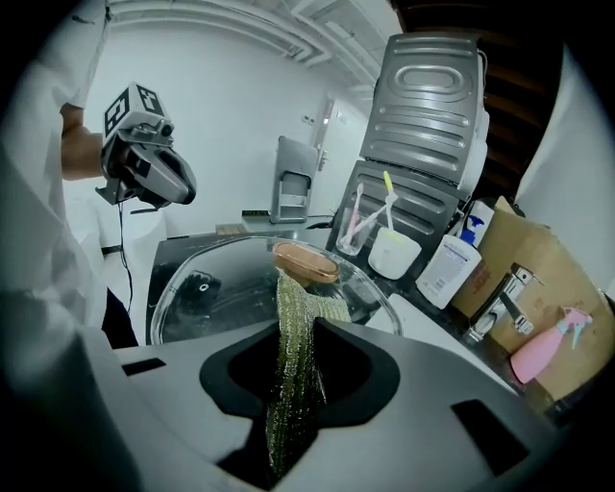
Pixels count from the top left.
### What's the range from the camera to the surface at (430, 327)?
Its depth is about 19.7 centimetres.

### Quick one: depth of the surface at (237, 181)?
That's 162.8 centimetres.

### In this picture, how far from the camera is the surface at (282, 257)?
Somewhere near 14.2 centimetres.

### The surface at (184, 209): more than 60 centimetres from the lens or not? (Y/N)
Y

